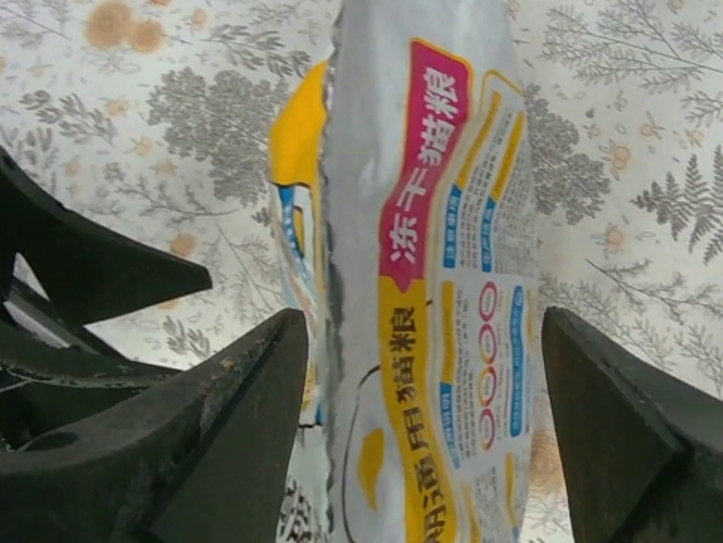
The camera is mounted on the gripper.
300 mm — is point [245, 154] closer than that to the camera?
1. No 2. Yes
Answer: 1
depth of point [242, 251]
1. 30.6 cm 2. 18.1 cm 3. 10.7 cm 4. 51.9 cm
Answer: 4
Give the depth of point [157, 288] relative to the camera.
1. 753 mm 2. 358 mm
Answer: 2
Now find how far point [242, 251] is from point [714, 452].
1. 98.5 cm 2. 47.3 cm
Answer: 2
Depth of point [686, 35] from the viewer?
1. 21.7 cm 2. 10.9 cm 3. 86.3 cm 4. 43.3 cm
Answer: 4
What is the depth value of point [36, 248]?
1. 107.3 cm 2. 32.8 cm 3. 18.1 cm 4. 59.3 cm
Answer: 2
